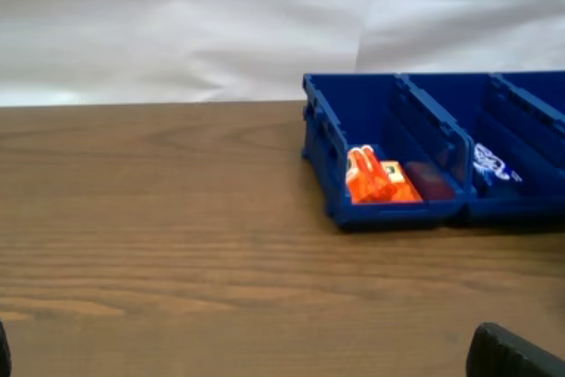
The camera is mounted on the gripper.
**Question:** How far across, left or right, is the blue plastic three-compartment tray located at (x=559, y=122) from the jaws? Use cm. Use a full sentence.
**Answer:** Centering the tool tip on the blue plastic three-compartment tray calls for a sideways translation of 25.1 cm to the right.

**Question:** What is the projected distance from the fingertips to the blue plastic three-compartment tray along the approach direction? Use cm. Use a full sentence.
**Answer:** Only counting the approach direction, the blue plastic three-compartment tray is forward of the fingertip plane by 31.0 cm.

